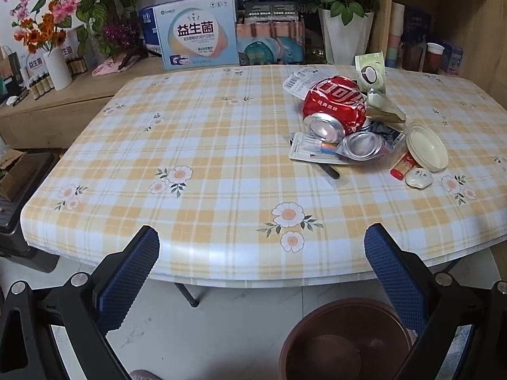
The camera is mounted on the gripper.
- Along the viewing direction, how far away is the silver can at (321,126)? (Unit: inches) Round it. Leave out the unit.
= 14
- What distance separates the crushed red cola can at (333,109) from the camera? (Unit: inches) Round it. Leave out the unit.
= 14
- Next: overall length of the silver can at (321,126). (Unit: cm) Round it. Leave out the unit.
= 6
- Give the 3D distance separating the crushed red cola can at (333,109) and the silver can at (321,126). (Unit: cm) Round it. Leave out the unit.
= 4
